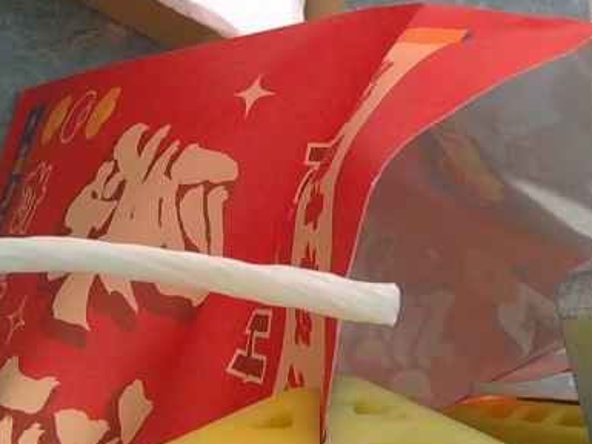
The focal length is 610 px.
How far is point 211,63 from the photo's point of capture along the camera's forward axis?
16.2cm

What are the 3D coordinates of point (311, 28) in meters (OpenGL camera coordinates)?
(0.004, 0.043, -0.132)

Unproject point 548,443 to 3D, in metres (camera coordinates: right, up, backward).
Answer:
(0.072, -0.063, -0.172)

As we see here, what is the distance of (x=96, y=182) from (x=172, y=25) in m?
0.156

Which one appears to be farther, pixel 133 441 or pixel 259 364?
pixel 133 441

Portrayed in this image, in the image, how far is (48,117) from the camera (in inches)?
9.92

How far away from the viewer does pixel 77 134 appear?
221 millimetres

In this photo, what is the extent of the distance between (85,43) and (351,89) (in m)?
0.241

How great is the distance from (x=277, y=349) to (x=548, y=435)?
0.371ft

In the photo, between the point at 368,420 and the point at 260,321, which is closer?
the point at 368,420

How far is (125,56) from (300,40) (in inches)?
8.62

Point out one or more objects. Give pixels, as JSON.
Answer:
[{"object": "rope handle", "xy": [117, 265]}]

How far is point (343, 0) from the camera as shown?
361 mm

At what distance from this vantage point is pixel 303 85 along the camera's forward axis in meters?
0.126

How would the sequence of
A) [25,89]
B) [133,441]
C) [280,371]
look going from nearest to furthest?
1. [280,371]
2. [133,441]
3. [25,89]

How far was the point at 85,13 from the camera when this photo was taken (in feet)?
1.025

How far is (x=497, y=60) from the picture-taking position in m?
0.098

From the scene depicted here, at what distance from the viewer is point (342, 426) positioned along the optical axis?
0.075m
